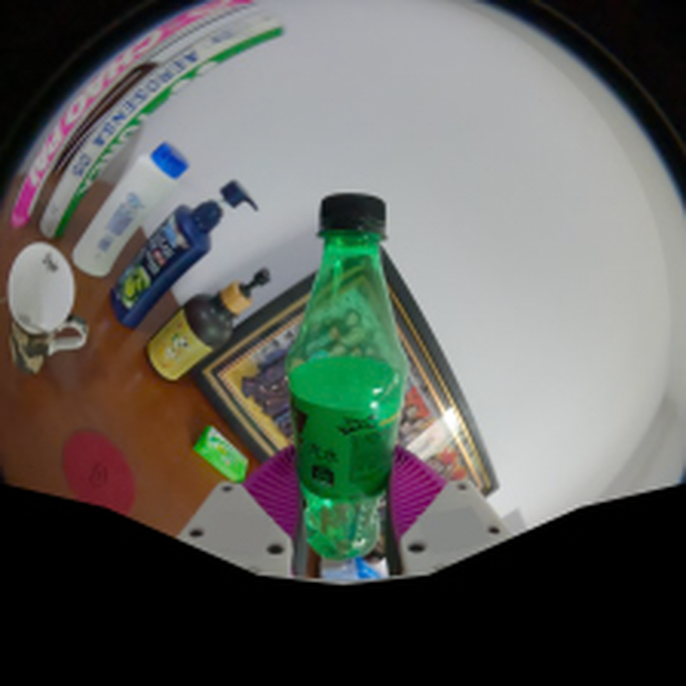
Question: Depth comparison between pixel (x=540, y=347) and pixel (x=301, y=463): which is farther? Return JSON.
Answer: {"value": "pixel (x=540, y=347)"}

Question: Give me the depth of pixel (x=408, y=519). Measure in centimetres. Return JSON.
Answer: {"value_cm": 8.2}

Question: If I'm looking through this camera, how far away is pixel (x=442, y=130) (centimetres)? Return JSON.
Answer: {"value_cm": 36.6}

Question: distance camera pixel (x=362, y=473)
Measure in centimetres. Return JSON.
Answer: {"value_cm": 10.9}

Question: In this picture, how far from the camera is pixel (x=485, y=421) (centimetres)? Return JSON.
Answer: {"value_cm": 52.2}

